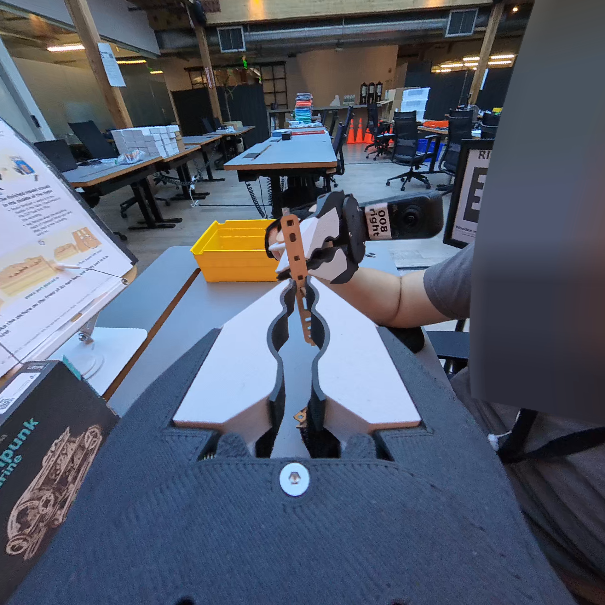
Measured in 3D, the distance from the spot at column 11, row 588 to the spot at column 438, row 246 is 2873 millimeters.
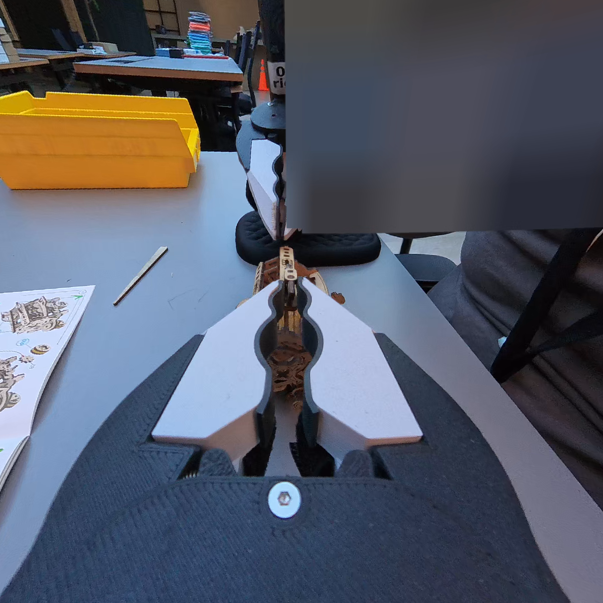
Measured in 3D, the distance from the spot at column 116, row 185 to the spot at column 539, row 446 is 603 millimeters.
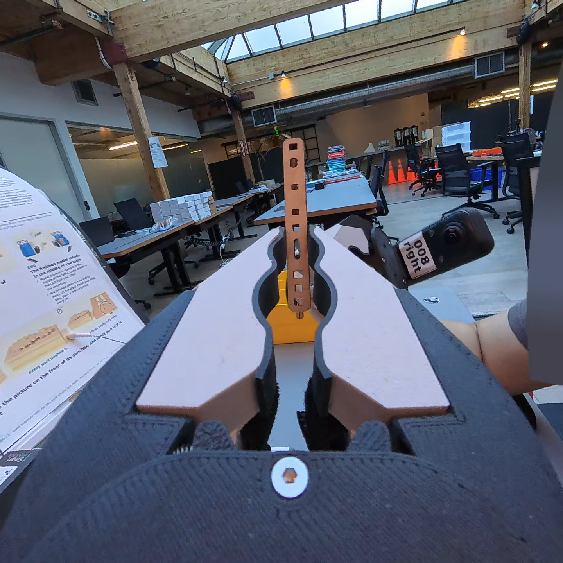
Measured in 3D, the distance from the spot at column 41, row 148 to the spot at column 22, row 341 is 5519 millimeters.
